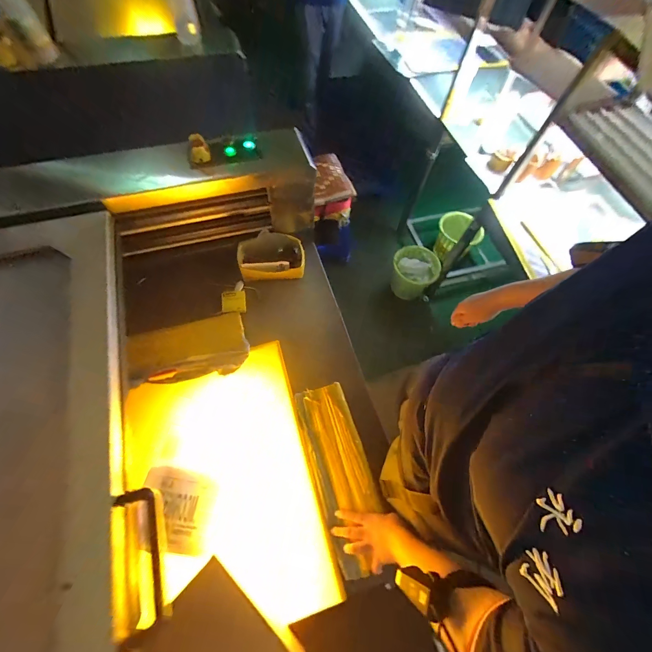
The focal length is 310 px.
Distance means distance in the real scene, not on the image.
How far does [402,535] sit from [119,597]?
1.479 feet

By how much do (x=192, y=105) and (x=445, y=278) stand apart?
1.544 m

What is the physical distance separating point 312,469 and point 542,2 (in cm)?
184.1

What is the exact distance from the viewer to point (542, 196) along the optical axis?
1265 millimetres

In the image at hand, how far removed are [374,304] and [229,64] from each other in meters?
1.356

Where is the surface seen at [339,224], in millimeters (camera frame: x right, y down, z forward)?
(79, -577, 1764)

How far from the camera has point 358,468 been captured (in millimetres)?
730

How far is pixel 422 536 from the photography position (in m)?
0.569

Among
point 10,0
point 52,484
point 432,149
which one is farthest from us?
point 432,149

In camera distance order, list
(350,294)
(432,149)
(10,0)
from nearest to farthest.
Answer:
(10,0), (432,149), (350,294)

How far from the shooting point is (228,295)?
0.935m

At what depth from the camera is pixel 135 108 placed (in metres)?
1.197

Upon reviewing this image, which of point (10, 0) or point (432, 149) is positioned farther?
point (432, 149)

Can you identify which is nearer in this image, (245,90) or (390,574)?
(390,574)

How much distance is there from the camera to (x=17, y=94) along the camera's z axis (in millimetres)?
1009

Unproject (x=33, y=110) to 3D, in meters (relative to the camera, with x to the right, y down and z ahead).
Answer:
(-0.998, -0.733, 1.057)

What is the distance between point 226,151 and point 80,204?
36.3cm

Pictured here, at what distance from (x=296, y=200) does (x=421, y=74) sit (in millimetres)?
1382

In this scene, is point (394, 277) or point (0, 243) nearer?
point (0, 243)

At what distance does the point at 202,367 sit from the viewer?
0.858 metres

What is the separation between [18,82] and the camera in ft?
3.245

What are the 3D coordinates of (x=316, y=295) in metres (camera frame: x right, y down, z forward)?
(-0.031, -0.097, 1.005)

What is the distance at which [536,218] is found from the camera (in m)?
1.258
